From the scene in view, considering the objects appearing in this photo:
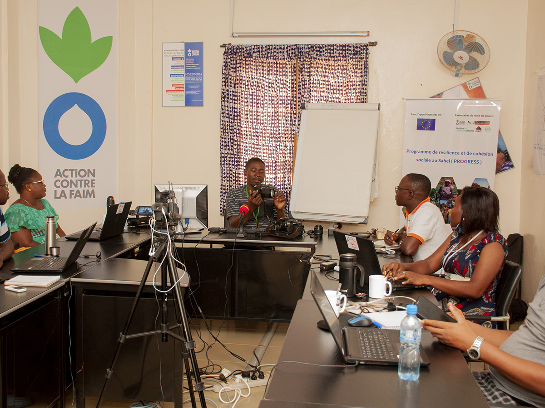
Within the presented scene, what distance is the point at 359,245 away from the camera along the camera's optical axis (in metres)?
2.33

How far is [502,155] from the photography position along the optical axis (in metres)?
4.75

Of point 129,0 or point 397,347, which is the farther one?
point 129,0

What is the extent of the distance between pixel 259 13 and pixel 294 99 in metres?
1.04

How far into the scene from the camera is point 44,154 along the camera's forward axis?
4817 mm

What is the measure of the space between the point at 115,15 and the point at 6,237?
10.6ft

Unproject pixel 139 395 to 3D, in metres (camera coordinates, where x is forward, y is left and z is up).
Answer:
(2.48, 0.73, -1.05)

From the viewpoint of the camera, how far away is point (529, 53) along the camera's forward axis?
4.57 m

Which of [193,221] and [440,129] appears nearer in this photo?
[193,221]

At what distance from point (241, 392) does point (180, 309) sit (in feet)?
3.16

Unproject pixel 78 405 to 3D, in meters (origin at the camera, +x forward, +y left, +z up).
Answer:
(2.51, 1.08, -1.13)

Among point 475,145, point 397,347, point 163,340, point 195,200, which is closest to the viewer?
point 397,347

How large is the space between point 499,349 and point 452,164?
3.57 metres

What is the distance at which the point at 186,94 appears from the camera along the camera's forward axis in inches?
208

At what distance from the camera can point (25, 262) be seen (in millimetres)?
2640

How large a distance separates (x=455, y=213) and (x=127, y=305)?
6.61ft

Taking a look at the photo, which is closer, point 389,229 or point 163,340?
point 163,340

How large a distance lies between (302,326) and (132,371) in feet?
4.07

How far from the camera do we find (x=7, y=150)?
4.53 m

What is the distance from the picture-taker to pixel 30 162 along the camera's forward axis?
15.6 ft

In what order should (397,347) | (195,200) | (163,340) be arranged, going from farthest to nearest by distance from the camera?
(195,200), (163,340), (397,347)

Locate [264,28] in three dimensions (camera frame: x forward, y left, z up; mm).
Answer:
(5101, 90, 1980)

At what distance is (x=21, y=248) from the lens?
3.37 metres
